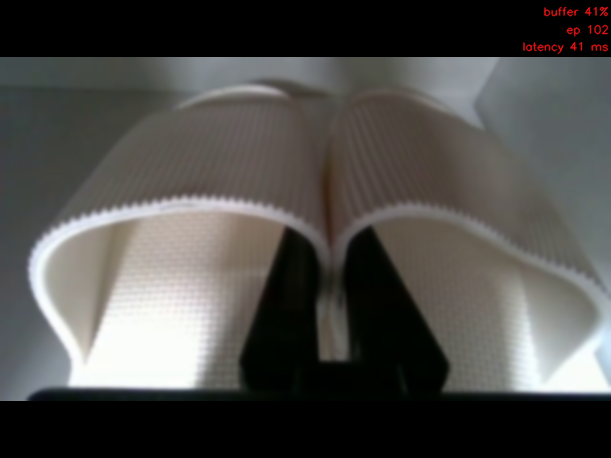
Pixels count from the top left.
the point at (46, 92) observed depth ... 25.2 centimeters.
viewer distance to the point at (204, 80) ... 26.2 centimeters.
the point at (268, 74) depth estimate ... 25.7 centimeters.
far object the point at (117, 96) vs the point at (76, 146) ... The point at (117, 96).
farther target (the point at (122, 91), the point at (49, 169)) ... The point at (122, 91).
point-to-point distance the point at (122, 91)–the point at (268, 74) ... 12.4 centimeters.
